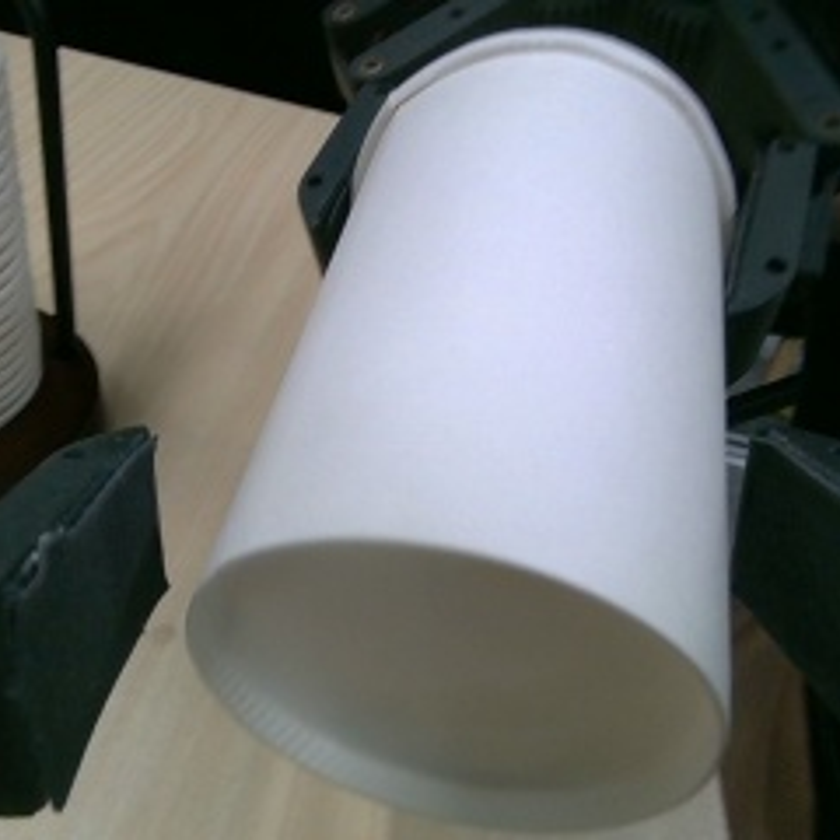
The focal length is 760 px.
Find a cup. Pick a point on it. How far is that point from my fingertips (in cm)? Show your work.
Where the fingertips would meet: pixel (444, 463), depth: about 11.2 cm
Cup: pixel (509, 435), depth: about 6.9 cm
Forward = object depth - fingertip depth = 6.9 - 11.2 = -4.3 cm
Right of the fingertips: about 0.2 cm
Down from the fingertips: about -0.5 cm
Total distance = sqrt(forward^2 + right^2 + down^2) = sqrt((-4.3)^2 + 0.2^2 + (-0.5)^2) = 4.3 cm
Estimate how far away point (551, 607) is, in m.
0.064
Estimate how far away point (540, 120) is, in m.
0.104
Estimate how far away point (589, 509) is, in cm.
6.6
